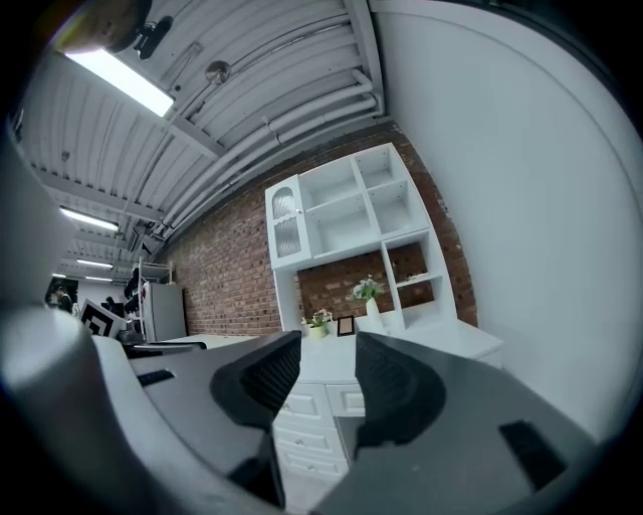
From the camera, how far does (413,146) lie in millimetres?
1076

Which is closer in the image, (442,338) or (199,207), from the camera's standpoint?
(442,338)

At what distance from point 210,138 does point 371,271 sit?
7.221 ft

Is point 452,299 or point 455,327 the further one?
point 452,299

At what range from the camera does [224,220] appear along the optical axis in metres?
1.69

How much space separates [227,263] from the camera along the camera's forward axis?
5.100ft

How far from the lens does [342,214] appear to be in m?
1.08

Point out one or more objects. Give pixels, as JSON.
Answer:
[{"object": "long white fluorescent ceiling tube", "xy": [116, 80]}]

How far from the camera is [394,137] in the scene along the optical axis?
3.781ft

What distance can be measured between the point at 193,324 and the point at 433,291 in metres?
2.83

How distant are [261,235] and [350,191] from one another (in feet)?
3.07

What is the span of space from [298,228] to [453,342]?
0.96 m

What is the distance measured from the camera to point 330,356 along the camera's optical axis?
61.5 cm

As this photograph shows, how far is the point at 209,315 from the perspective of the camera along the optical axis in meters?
1.57

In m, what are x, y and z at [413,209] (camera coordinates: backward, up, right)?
(-0.839, 0.296, 0.548)

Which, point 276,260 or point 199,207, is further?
point 199,207

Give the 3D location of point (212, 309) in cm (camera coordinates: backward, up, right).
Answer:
(-155.5, -63.6, -138.1)

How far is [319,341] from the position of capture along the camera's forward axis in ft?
2.84
